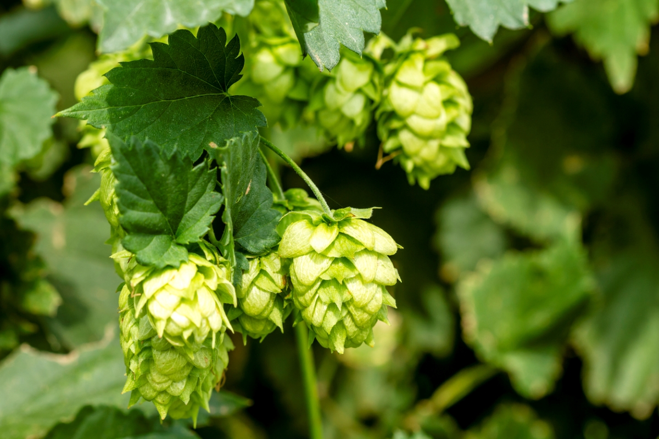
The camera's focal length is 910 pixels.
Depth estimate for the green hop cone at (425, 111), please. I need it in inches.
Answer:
9.6 inches.
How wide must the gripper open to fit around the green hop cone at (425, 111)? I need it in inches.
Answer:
1.0 inches.
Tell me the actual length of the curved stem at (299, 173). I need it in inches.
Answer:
1.0 inches.
